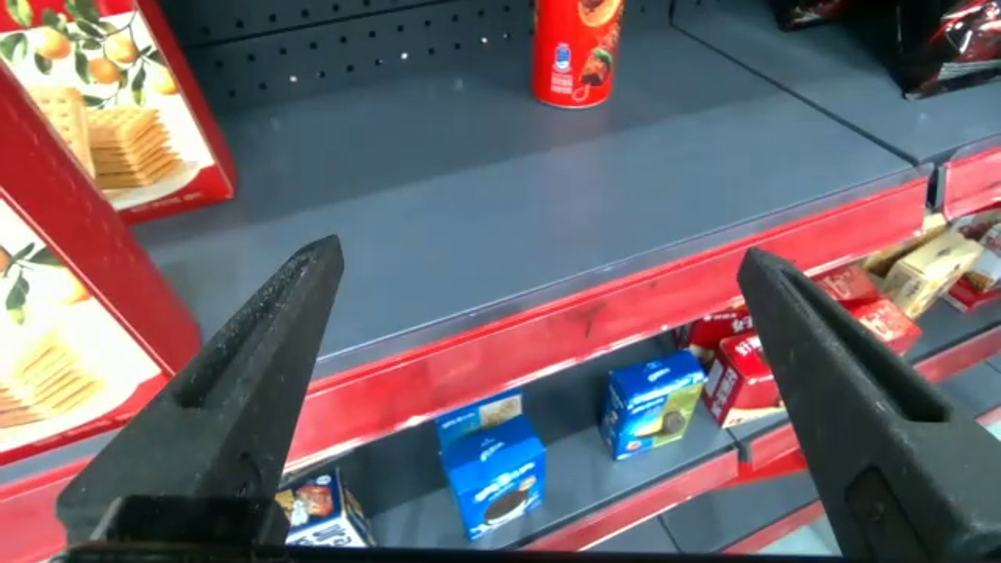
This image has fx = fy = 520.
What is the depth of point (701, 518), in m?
0.969
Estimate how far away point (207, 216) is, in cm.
32.6
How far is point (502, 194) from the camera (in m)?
0.331
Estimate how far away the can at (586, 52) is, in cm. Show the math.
Physical size ≈ 6.2 cm
Endpoints: (533, 51), (616, 54)
Size in pixels = sqrt((616 - 533)^2 + (54 - 51)^2) = 83 px
Distance from the camera = focal length * physical size / size in pixels = 520 * 6.2 / 83 = 38.8 cm
